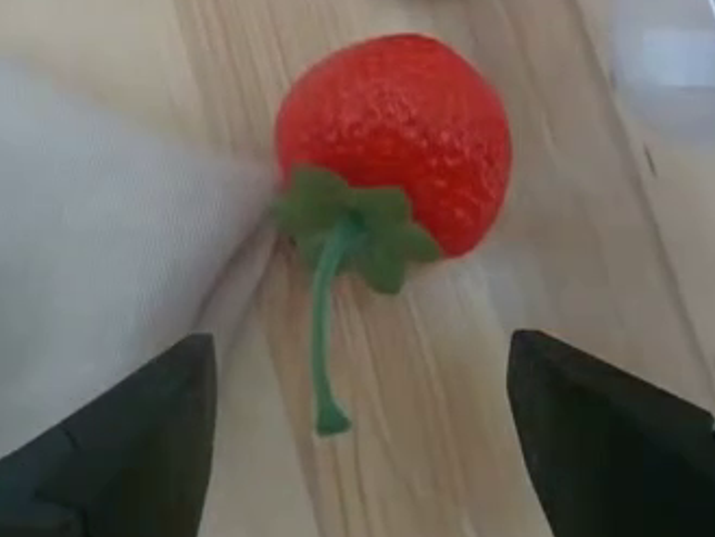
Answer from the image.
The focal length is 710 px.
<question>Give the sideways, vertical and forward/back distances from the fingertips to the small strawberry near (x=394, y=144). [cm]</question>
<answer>0.4cm right, 3.1cm up, 0.9cm forward</answer>
